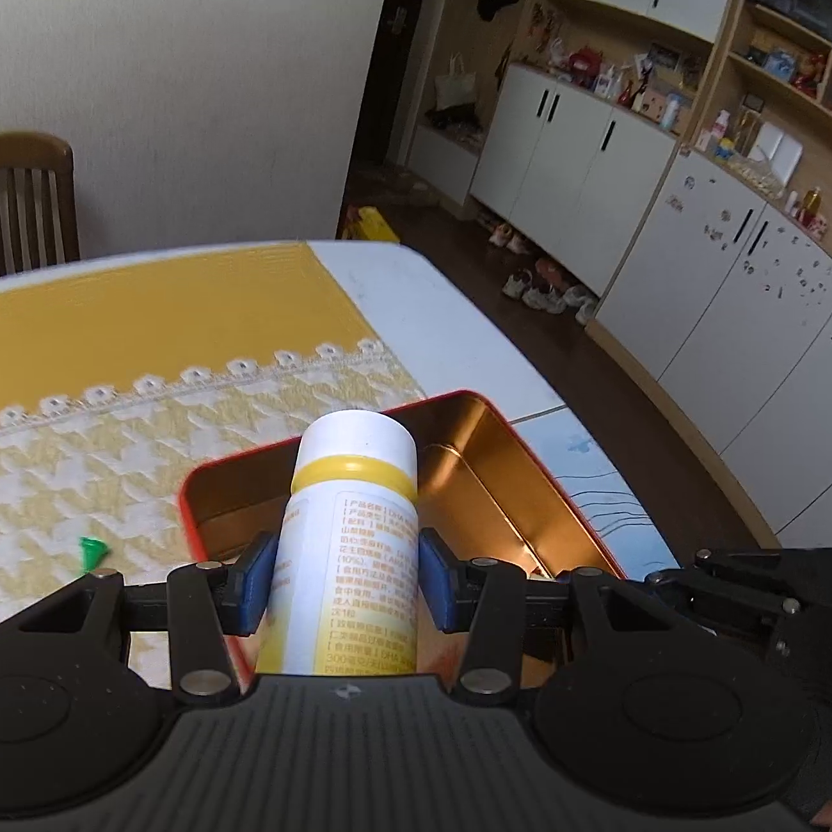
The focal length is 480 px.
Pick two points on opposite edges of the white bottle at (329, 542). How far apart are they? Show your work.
True span ≈ 3.9 cm
Opposite edges: (279, 541), (416, 544)
Apparent span = √((416 - 279)² + (544 - 541)²) = 137 px
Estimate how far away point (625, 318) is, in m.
1.719
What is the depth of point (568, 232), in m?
1.865
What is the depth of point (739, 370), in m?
1.293
